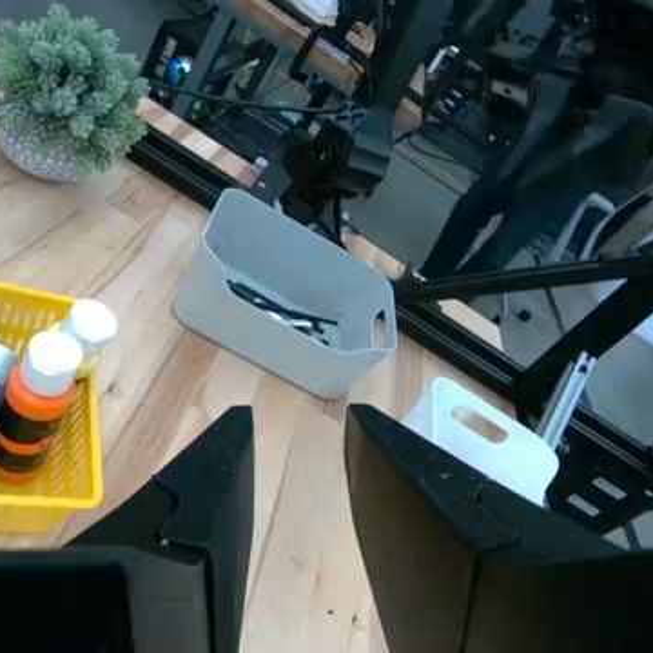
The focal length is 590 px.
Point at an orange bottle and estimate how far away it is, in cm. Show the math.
Pixel: (42, 389)
Endpoints: (5, 394), (60, 419)
Apparent size = sqrt((60 - 5)^2 + (419 - 394)^2) = 60 px
Actual size: about 3.0 cm
Distance = focal length * actual size / apparent size = 590 * 3.0 / 60 = 29.5 cm
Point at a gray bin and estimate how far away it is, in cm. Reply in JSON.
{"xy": [260, 251], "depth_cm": 60.8}
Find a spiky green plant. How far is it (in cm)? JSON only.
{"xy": [71, 84], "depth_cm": 48.9}
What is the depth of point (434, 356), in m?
0.72
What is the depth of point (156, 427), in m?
0.43
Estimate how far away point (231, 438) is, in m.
0.09
